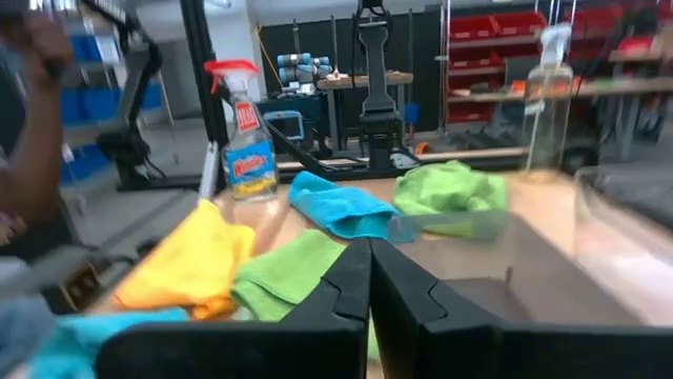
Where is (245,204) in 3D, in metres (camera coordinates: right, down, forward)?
(-0.181, 0.027, 0.669)

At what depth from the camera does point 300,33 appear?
390.5 centimetres

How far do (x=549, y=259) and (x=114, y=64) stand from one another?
13.479ft

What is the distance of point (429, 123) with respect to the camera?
160.77 inches

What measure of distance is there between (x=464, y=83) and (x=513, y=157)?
10.741ft

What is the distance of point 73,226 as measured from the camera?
2582 mm

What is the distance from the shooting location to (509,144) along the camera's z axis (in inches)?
83.37

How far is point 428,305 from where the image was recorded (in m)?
0.064

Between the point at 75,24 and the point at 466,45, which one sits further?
the point at 466,45

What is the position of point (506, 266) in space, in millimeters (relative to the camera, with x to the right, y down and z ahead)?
(180, 81, 365)

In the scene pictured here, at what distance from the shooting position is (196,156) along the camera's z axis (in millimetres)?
4447

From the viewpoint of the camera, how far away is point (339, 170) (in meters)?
0.756

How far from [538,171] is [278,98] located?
2.170 metres

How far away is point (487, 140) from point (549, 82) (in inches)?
70.20

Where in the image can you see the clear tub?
(631,205)

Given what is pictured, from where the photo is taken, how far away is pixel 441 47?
3776 mm

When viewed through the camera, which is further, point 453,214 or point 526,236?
point 453,214

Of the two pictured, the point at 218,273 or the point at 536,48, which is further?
the point at 536,48
